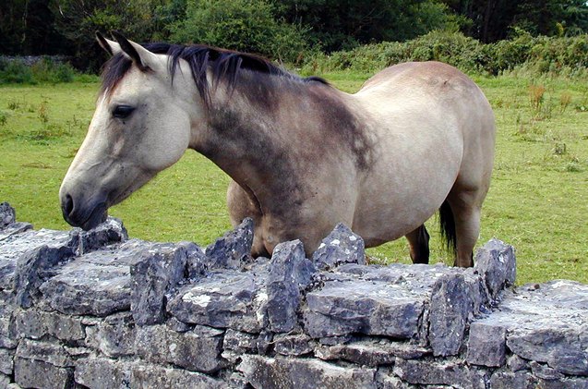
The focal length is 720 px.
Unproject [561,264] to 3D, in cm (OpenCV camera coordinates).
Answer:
(228, 60, 612)

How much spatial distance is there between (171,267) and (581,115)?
11.9 metres

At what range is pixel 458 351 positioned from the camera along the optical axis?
2.26 meters

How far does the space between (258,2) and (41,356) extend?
2615 centimetres

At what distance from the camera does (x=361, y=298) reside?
2381 mm

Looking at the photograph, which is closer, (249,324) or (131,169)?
(249,324)

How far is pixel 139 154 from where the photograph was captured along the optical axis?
3.40 m

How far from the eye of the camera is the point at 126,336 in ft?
8.98

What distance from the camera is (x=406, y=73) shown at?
18.3 feet

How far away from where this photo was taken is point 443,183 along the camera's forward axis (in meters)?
4.79

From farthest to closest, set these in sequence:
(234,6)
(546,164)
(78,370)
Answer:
(234,6) → (546,164) → (78,370)

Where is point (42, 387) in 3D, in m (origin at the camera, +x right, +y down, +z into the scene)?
(-1.03, 0.79, 2.94)

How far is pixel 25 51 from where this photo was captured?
1190 inches

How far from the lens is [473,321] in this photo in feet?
7.57

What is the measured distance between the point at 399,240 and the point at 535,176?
339 cm

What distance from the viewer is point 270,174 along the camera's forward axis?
3656mm

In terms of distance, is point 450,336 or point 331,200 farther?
point 331,200

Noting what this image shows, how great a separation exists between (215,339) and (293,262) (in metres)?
0.39

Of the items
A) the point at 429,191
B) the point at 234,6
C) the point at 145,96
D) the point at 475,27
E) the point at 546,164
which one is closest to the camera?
the point at 145,96

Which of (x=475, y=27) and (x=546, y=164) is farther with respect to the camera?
(x=475, y=27)

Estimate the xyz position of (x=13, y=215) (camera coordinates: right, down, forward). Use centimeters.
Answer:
(-154, 12, 395)

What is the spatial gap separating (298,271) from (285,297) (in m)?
0.16

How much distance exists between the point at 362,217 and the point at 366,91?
1.49 metres
